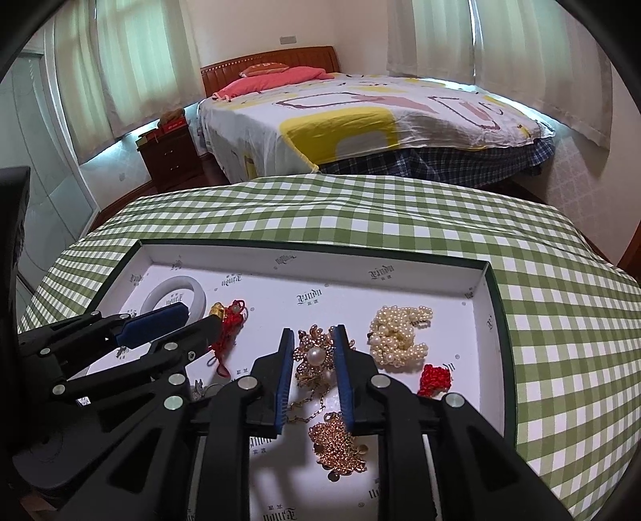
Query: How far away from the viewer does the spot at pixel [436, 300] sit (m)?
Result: 0.163 m.
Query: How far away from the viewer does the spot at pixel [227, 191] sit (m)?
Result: 0.338 m.
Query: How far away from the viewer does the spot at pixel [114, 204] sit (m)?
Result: 1.794 m.
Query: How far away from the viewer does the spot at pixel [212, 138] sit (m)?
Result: 1.140 m.
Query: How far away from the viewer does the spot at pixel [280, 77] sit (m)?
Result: 1.450 m.
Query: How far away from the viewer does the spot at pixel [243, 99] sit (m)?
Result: 1.098 m.
